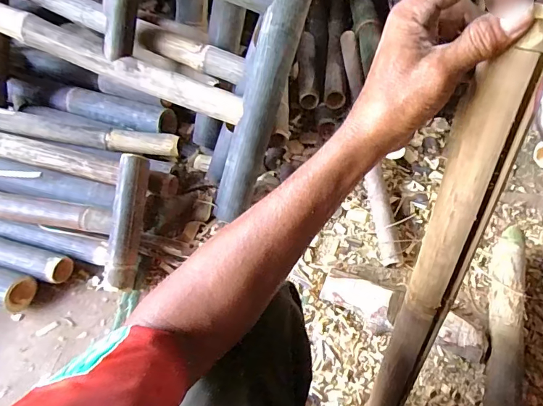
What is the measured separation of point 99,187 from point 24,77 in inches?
18.47

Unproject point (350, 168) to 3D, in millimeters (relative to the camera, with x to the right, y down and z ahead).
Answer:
(63, -25, 315)

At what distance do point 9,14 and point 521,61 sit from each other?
3.291 feet

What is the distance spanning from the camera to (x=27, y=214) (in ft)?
2.755

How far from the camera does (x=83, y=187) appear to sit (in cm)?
92.9

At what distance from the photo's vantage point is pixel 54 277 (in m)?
0.824

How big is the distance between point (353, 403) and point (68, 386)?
56.5 centimetres

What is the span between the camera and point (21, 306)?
2.677 feet

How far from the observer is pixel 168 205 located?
2.977ft

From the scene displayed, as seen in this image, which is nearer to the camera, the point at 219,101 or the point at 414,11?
the point at 414,11

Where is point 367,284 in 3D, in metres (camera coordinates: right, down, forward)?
(0.192, 0.163, 0.771)

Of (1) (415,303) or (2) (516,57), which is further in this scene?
(1) (415,303)

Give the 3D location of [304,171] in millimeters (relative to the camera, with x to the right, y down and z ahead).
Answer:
(27, -23, 323)

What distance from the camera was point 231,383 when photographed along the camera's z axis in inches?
14.71

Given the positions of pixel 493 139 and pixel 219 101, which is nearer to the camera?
pixel 493 139

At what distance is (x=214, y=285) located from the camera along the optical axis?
1.055 ft

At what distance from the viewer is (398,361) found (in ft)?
1.686

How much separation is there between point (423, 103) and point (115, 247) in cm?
68.2

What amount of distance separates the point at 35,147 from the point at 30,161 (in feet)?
0.118

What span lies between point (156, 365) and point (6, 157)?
84.4 centimetres

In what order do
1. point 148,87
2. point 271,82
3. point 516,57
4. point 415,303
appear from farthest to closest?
point 148,87
point 271,82
point 415,303
point 516,57

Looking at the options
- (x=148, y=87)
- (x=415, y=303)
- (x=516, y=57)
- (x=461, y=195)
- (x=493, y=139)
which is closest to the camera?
(x=516, y=57)

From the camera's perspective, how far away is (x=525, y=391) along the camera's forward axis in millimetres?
676
